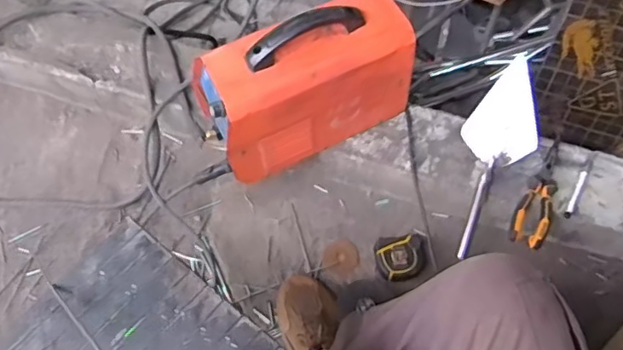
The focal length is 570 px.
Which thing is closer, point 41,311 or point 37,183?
point 41,311

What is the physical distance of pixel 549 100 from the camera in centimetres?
105.6

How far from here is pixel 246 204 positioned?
1.08 metres

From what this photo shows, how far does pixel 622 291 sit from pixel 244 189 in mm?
709

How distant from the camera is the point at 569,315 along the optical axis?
1.655 ft

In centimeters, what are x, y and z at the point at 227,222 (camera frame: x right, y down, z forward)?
(-15.5, 9.1, 106.6)

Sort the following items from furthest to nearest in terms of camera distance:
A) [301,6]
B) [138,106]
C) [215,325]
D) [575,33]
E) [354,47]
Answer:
[301,6], [138,106], [575,33], [354,47], [215,325]

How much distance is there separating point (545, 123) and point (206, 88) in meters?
0.63

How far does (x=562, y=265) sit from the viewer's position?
99.2 cm

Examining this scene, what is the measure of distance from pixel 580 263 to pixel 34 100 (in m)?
1.12

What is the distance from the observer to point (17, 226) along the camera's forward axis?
3.554 feet

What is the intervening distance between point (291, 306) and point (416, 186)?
0.30m

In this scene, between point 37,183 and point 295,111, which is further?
point 37,183

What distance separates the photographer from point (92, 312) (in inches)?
23.06

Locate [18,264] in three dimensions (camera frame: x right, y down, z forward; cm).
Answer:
(-53.7, 16.6, 104.6)

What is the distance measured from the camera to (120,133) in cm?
118.6

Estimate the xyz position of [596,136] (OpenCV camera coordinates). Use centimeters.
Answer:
(52.5, -6.9, 106.0)

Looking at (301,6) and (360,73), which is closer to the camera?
(360,73)

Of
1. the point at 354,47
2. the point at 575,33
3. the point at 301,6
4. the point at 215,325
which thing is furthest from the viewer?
the point at 301,6

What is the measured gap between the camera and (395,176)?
1.01 m

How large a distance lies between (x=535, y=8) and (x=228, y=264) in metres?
1.17

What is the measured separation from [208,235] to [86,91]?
383 millimetres

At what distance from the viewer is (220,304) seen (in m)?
0.58
